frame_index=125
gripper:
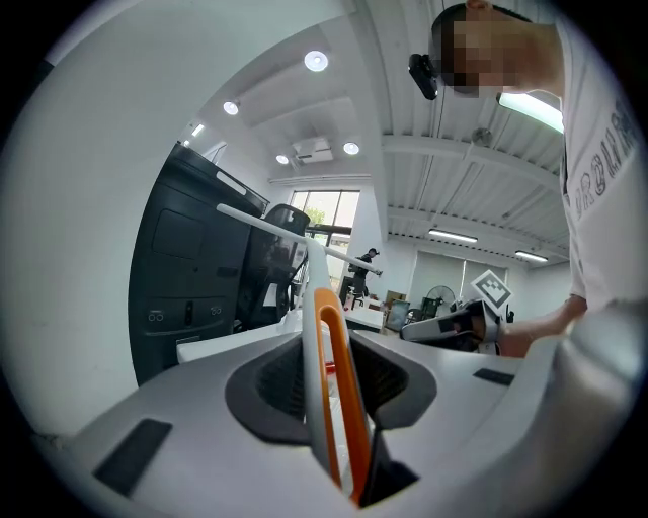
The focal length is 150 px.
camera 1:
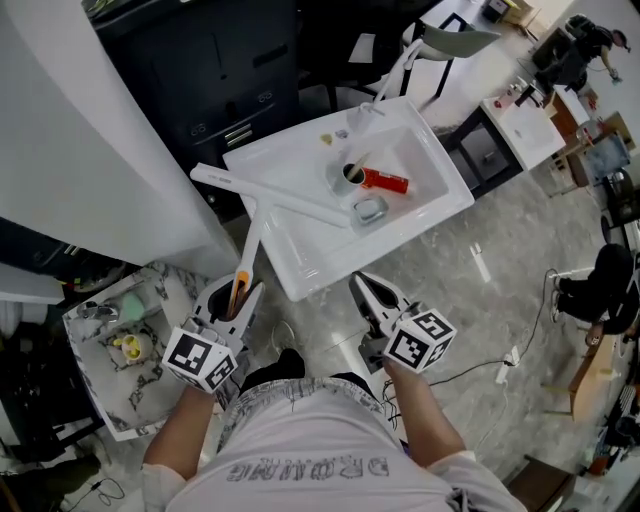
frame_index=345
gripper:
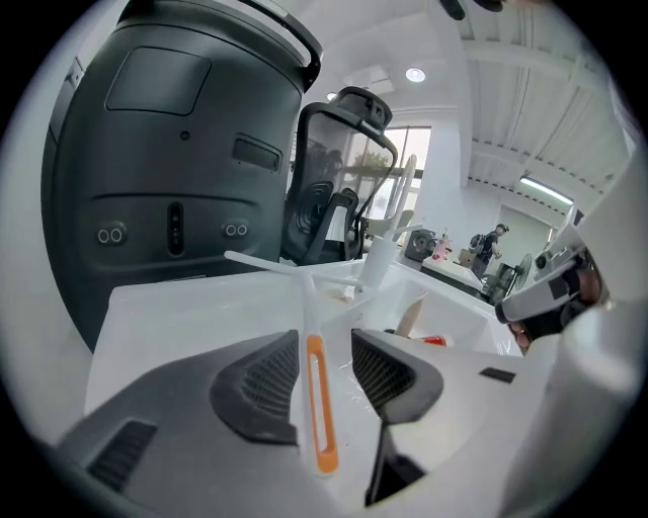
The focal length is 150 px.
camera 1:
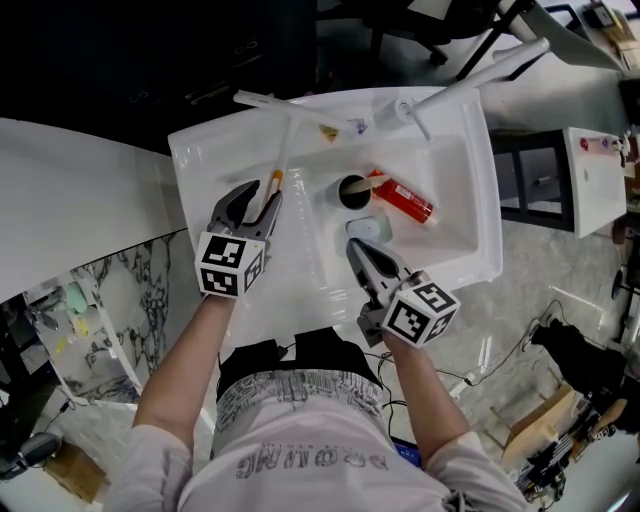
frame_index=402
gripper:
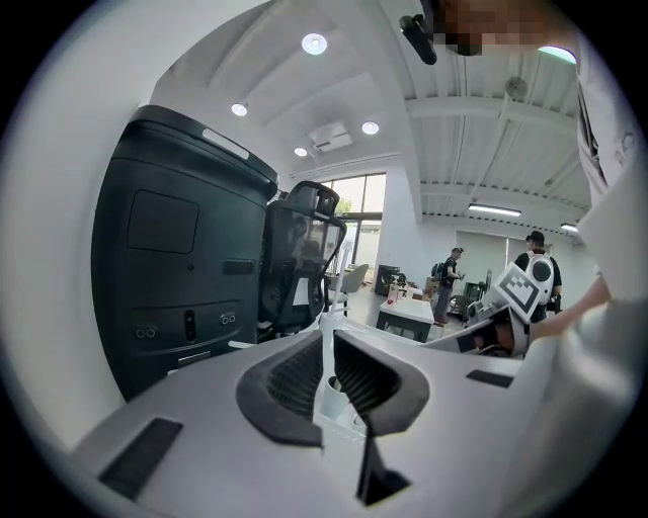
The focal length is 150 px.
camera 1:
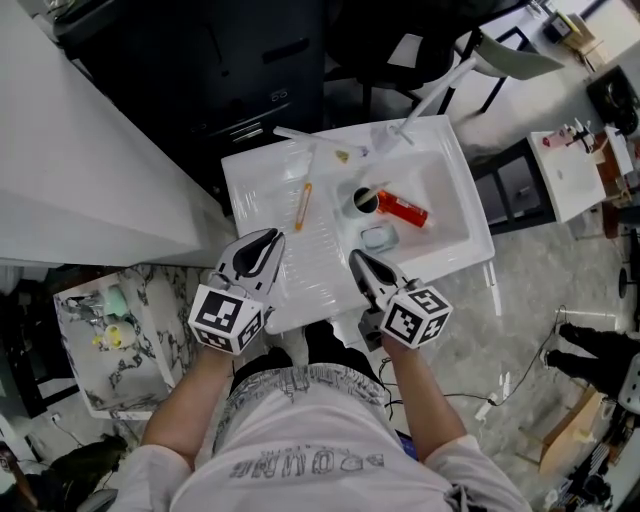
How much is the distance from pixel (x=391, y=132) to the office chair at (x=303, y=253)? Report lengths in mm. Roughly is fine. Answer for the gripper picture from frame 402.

5100 millimetres

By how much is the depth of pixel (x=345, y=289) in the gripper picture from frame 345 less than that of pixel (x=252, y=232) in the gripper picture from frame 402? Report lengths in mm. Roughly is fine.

171 millimetres

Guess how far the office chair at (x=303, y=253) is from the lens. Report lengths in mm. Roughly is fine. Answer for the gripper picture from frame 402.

843 millimetres

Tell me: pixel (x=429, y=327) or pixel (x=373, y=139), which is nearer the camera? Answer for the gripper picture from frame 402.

pixel (x=429, y=327)

